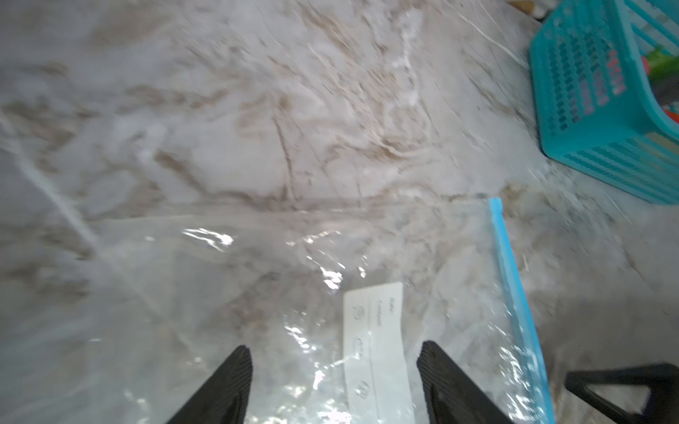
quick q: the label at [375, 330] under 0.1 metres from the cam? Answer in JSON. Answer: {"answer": false}
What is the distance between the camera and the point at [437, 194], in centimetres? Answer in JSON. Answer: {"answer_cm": 24.5}
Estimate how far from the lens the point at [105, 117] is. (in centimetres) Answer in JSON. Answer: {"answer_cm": 16.2}
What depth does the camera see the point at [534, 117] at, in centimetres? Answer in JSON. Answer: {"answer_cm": 33.6}
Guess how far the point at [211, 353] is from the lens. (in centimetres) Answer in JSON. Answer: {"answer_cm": 15.2}
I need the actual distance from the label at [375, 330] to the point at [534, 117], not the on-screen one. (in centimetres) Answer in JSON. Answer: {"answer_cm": 36.3}
